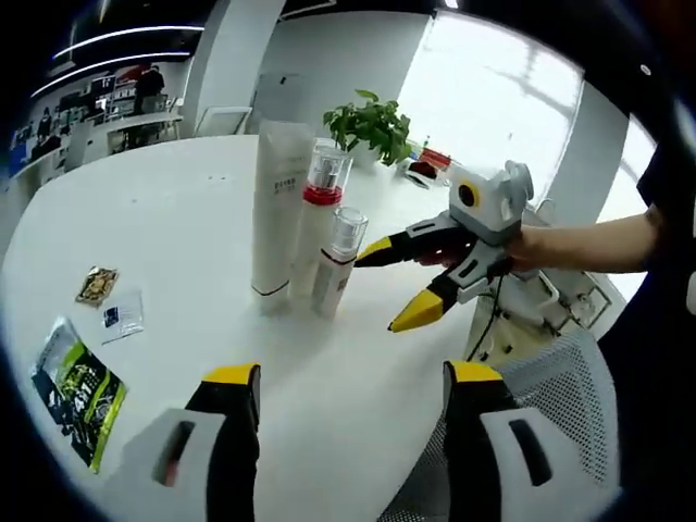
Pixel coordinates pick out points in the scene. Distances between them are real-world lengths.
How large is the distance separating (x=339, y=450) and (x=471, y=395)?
5.43 inches

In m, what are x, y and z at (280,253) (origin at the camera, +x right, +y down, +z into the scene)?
(-0.064, -0.005, 0.195)

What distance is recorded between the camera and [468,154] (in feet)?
6.225

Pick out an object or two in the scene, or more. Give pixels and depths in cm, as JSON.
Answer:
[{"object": "white table", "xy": [163, 238], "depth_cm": 25.8}]

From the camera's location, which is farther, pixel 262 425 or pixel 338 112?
pixel 338 112

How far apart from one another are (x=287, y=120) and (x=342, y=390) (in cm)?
330.8

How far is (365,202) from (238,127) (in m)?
1.136

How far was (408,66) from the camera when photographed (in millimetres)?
1740

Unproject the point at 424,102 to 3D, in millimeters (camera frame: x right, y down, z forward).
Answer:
(740, -1626, 1885)

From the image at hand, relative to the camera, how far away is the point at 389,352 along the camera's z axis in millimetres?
241

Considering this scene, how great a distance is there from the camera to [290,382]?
18.1cm

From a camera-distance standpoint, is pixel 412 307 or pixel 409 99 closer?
pixel 412 307

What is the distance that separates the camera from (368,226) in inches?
18.79

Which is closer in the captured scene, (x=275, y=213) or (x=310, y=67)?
(x=275, y=213)

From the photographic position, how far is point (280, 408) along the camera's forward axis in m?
0.158

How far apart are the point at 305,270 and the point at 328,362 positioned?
10.2 centimetres

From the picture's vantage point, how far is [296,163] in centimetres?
15.9

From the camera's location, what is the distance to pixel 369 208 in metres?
0.562
